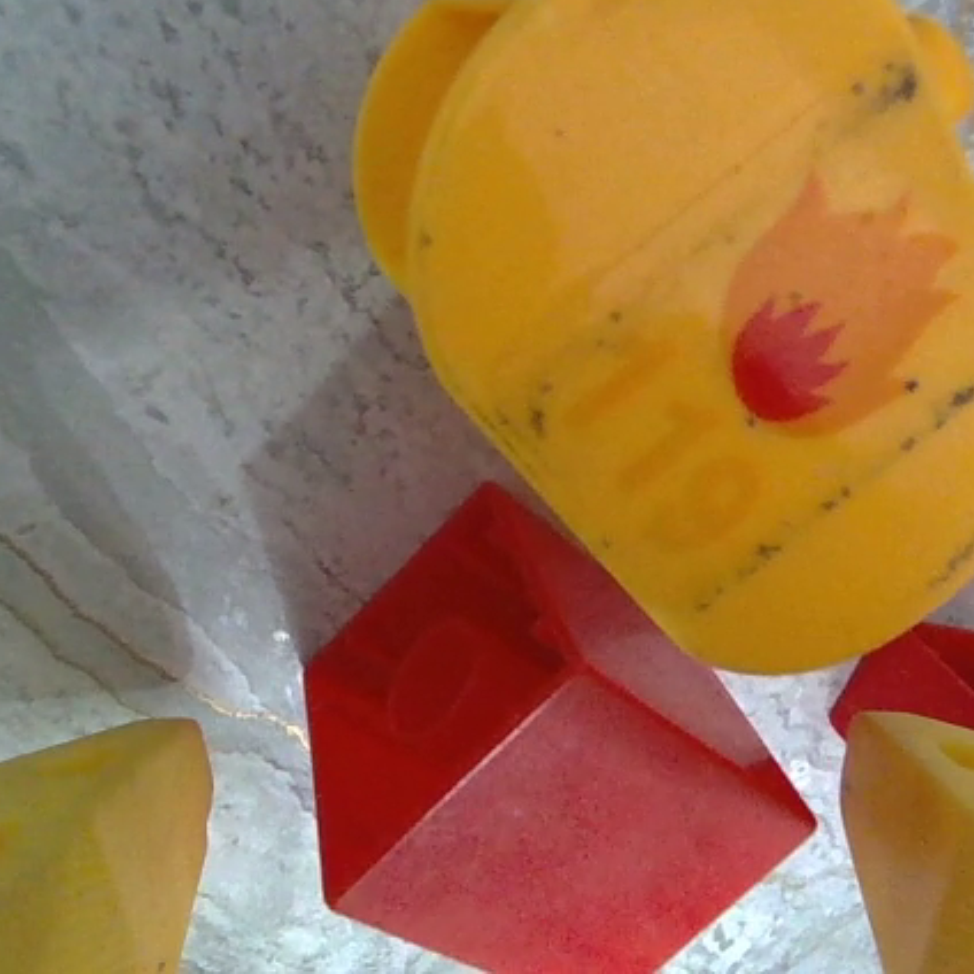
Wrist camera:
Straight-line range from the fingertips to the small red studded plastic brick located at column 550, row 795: 1.7 centimetres.
